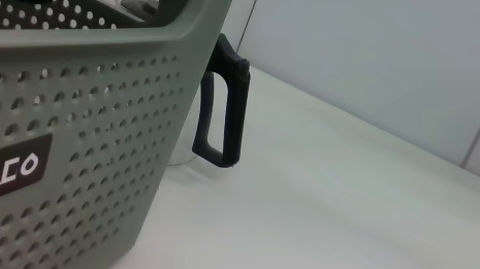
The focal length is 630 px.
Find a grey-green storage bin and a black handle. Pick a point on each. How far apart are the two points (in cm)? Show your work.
Grey-green storage bin: at (75, 104), depth ≈ 24.9 cm
Black handle: at (224, 63), depth ≈ 49.8 cm
Gap across the image ≈ 4.9 cm
Depth gap = 49.8 − 24.9 = 24.9 cm
Straight-line distance = √(gap across the image² + depth gap²) = √(4.9² + 24.9²) = 25.4 cm
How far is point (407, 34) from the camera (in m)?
0.913
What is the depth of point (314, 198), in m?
0.592
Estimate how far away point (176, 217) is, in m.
0.459
